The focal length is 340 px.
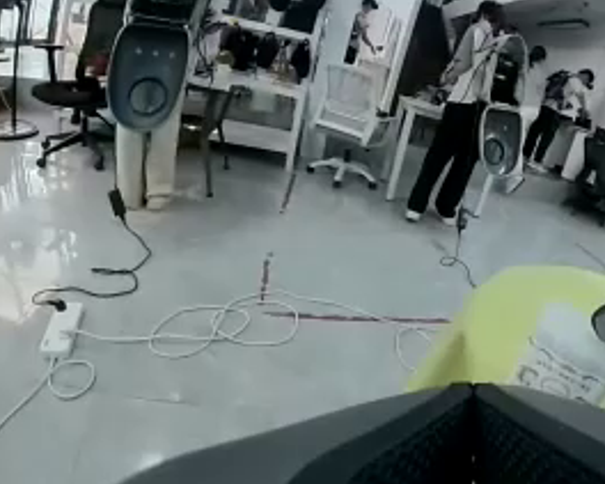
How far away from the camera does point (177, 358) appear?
3.591 feet

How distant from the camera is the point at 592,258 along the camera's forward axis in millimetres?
2031

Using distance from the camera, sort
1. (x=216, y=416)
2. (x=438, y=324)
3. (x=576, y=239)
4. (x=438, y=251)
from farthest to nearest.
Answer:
(x=576, y=239)
(x=438, y=251)
(x=438, y=324)
(x=216, y=416)

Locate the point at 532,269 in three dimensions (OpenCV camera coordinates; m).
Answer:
(0.322, 0.045, 0.420)

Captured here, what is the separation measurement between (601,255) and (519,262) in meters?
1.110

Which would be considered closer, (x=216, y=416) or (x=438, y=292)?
(x=216, y=416)

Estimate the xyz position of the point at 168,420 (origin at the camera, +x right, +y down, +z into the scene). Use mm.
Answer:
(-368, 443, 907)

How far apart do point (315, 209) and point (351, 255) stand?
20.94 inches

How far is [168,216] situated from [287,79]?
1.356 metres

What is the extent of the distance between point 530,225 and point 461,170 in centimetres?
105.2

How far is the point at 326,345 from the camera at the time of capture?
3.901 feet

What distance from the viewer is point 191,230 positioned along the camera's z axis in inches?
70.06

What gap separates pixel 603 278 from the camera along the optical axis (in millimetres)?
407

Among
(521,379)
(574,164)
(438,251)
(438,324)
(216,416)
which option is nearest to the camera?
(521,379)

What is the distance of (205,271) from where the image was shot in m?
1.501

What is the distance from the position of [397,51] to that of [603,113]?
3.045m

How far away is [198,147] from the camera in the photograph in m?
2.922

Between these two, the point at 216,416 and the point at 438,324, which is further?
the point at 438,324

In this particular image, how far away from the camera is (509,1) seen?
146.61 inches

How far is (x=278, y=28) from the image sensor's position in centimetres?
228.0

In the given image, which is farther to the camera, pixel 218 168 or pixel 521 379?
pixel 218 168

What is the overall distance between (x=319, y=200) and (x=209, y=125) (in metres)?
0.806

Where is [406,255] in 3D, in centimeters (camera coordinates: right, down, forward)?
(53.8, 7.7, 179.8)
